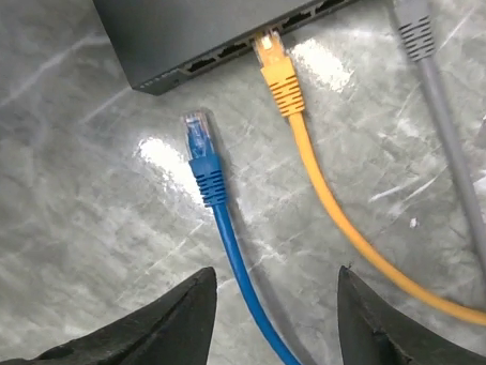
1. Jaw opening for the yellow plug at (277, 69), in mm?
13 mm wide.
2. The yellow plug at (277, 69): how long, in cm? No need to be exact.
It's 3 cm long.
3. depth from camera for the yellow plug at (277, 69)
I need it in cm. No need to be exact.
Somewhere near 17 cm.
